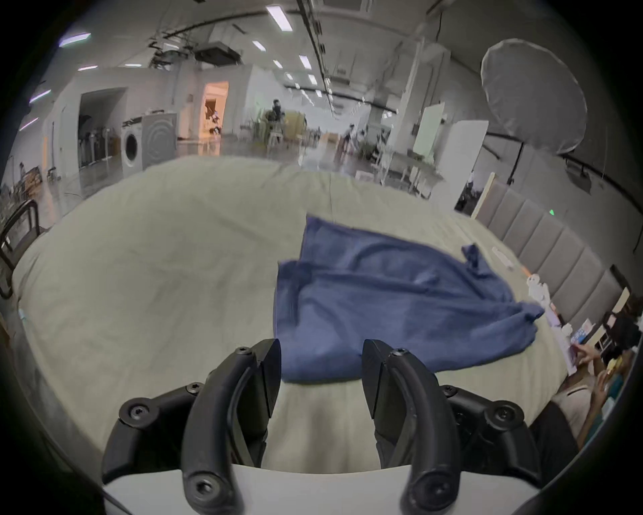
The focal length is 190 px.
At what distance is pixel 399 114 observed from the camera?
14.749 ft

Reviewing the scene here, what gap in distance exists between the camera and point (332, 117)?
581.5 centimetres

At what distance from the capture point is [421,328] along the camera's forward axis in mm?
218

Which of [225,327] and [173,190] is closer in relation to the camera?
[225,327]

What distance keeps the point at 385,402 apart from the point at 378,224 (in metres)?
0.453

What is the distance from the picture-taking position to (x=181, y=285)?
19.8cm

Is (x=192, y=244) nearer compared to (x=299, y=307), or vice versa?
(x=299, y=307)

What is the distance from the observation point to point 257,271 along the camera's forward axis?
250 mm

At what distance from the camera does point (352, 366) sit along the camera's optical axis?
0.550 feet

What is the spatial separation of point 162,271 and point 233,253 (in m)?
0.112

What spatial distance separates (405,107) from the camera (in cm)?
416.0

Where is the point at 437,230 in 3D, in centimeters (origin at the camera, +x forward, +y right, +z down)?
(57.9, 40.2, -9.6)

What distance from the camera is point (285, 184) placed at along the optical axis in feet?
1.869

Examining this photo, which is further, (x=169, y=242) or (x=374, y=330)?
(x=169, y=242)

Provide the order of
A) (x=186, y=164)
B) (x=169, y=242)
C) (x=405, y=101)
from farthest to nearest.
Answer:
(x=405, y=101), (x=186, y=164), (x=169, y=242)

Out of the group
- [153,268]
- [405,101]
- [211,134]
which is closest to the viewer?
[153,268]

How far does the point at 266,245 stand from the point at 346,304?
0.521ft

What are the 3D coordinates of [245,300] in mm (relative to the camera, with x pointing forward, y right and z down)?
(208, -89, 50)

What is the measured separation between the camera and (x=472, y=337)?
0.721ft

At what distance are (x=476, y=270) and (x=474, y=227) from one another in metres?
0.684

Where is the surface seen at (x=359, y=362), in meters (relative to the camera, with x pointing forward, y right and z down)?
(0.171, 0.038, 0.105)

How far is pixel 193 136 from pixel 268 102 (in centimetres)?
304.7

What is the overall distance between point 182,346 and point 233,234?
206mm
